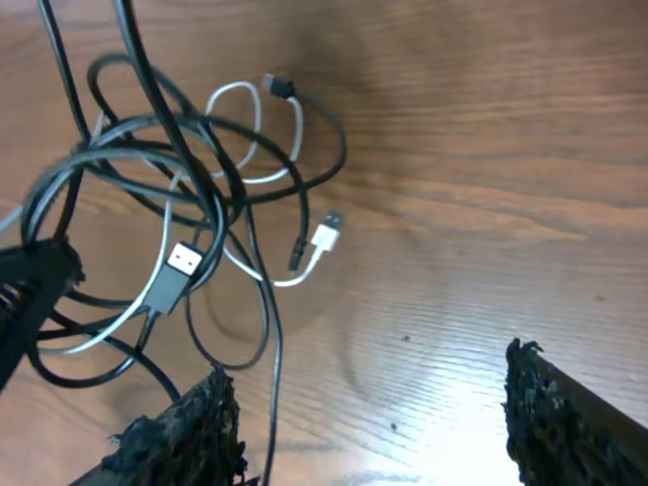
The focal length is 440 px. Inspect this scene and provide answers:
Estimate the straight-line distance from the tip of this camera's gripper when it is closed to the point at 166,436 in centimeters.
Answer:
4.0

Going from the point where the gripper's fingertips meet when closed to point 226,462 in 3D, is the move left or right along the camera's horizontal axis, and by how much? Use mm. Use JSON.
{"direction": "left", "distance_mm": 28}

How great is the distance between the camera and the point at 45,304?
0.207m

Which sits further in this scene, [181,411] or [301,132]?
[301,132]

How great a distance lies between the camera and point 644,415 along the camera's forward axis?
0.792 ft

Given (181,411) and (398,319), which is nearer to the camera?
(181,411)

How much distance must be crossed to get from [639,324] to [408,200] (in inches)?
6.56

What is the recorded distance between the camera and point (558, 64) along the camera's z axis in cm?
26.6

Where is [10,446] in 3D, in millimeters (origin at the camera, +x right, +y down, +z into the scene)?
(-447, 291, 660)

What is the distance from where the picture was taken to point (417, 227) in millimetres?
319

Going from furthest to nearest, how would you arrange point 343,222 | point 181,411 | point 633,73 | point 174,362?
point 174,362, point 343,222, point 633,73, point 181,411

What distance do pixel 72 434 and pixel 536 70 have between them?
0.648 m

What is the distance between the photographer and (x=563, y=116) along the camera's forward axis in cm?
26.5

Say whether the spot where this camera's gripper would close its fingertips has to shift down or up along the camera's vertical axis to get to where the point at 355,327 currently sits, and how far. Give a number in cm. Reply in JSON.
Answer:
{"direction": "down", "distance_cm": 3.3}

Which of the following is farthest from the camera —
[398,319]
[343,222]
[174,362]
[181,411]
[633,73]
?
[174,362]

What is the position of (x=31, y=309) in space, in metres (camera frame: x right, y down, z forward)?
(-0.129, 0.030, 0.204)

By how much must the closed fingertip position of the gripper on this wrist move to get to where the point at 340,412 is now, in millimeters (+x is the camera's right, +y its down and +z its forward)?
(7, 103, 261)

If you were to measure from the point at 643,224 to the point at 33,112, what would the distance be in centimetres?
71.6

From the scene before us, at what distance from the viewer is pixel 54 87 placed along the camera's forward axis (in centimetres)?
59.4

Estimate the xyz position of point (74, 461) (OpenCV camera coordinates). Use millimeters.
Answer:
(-310, 273, 571)

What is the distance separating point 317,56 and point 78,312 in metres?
0.431

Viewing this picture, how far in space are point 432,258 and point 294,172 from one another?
139 mm

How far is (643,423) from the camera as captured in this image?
0.794ft

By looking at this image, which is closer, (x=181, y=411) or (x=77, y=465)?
(x=181, y=411)

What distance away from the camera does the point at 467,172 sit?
29.8 cm

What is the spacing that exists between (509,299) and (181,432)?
25.7 cm

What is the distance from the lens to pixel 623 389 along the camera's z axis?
0.247m
